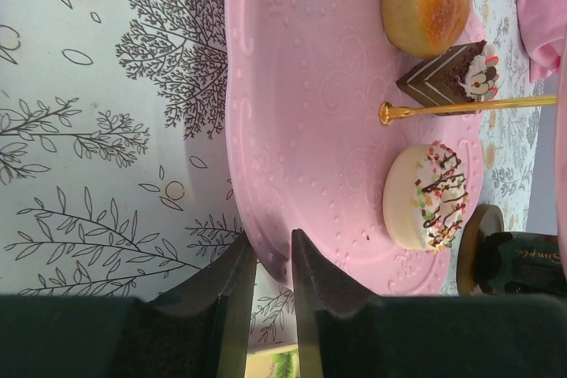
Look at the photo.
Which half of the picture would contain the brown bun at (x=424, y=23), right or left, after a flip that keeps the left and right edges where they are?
right
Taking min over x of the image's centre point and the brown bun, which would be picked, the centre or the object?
the centre
